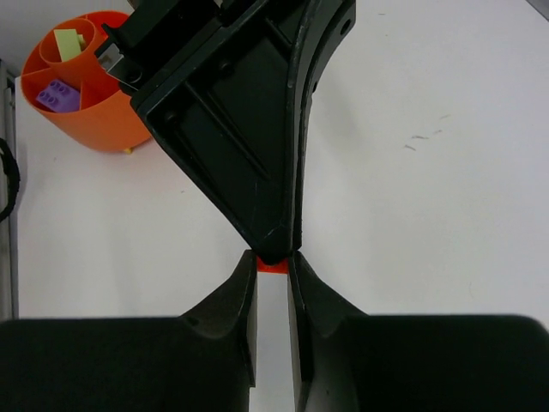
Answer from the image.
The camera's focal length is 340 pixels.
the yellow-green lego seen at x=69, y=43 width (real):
2.4 centimetres
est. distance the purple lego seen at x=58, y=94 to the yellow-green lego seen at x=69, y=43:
5.5 centimetres
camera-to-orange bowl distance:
36.4 centimetres
